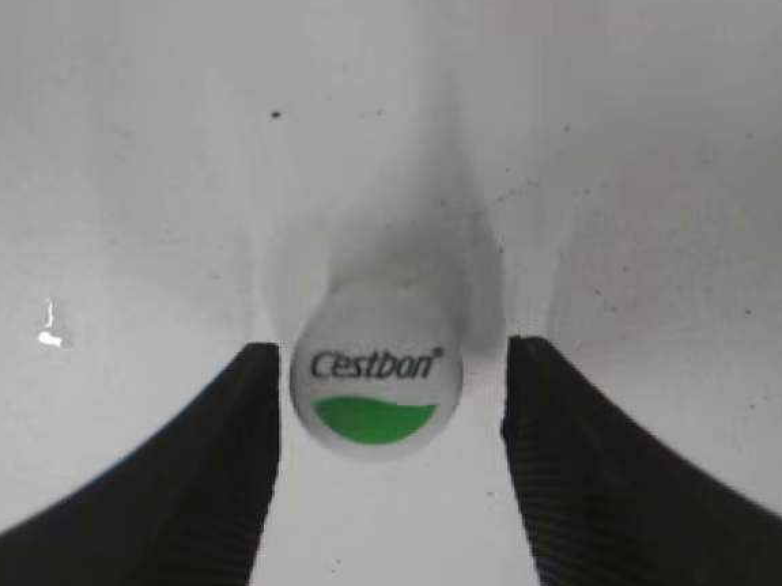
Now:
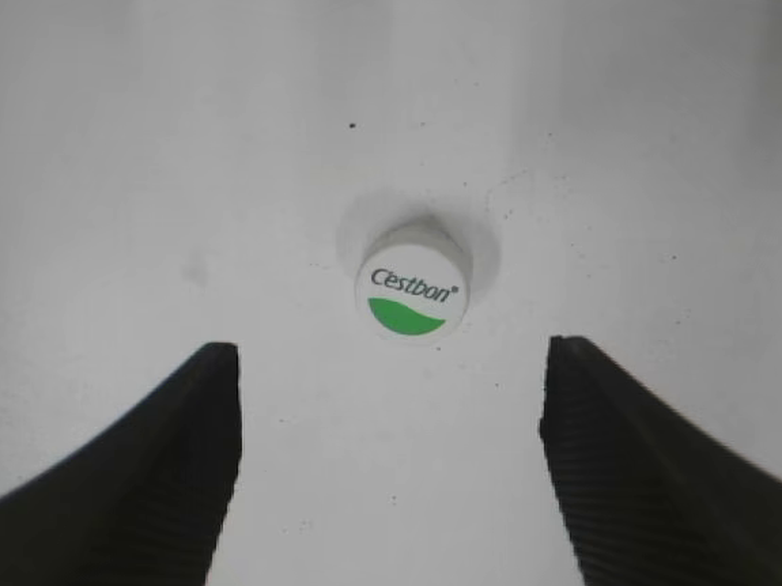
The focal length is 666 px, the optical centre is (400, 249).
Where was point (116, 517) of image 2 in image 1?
on the gripper
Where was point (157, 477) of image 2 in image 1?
on the gripper
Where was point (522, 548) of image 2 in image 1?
out of view
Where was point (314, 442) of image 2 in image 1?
hidden
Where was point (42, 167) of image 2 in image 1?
out of view
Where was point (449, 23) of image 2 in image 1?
out of view
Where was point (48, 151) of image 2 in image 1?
out of view
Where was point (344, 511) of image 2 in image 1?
out of view
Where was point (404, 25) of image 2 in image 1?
out of view
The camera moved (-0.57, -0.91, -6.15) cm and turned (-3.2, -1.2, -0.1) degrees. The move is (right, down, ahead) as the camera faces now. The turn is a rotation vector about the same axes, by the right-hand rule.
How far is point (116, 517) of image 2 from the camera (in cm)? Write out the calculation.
In image 1: it moves with the camera, so can't triangulate
Estimated depth ~ 7.1 cm
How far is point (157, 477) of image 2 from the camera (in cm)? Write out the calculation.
In image 1: it moves with the camera, so can't triangulate
Estimated depth ~ 8.3 cm
